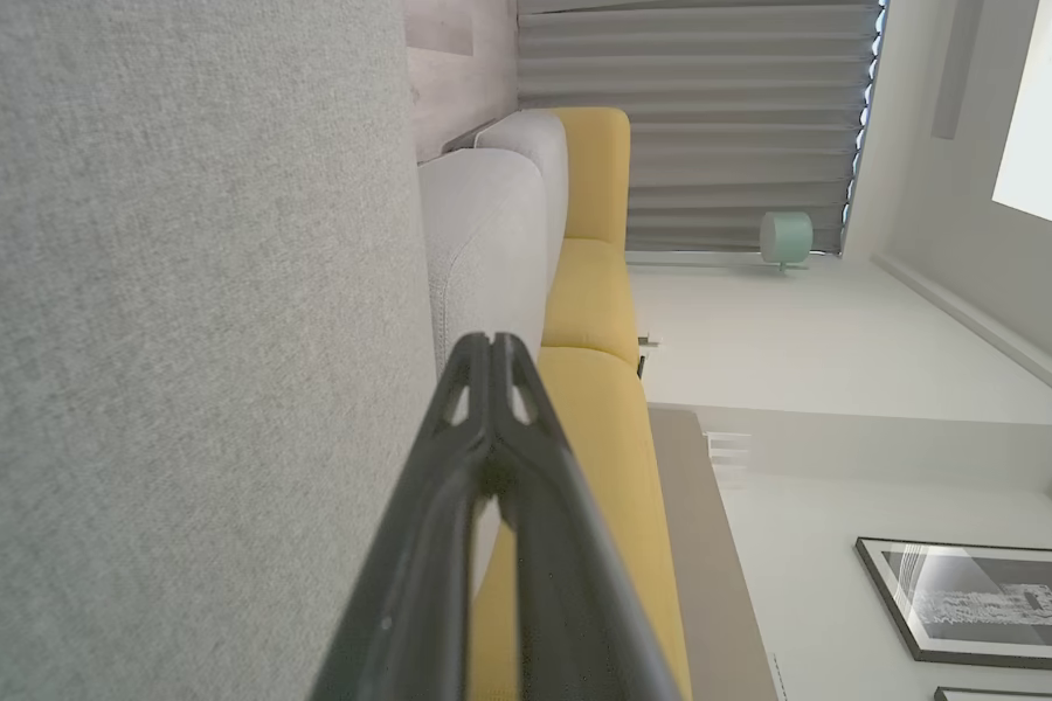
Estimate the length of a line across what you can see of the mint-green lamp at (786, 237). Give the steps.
Physical size ~ 31.9 cm
Opposite edges: (786, 212), (786, 270)
Size in the image = 270 - 212 = 58 px
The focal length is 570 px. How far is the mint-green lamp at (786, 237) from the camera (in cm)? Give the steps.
Distance from the camera = focal length * physical size / size in the image = 570 * 31.9 / 58 = 313.5 cm
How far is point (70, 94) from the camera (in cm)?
11.8
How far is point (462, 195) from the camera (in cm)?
91.6
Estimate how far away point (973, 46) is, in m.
2.767
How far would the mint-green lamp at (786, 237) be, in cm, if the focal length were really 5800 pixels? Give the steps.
Distance from the camera = focal length * physical size / size in the image = 5800 * 31.9 / 58 = 3190.0 cm
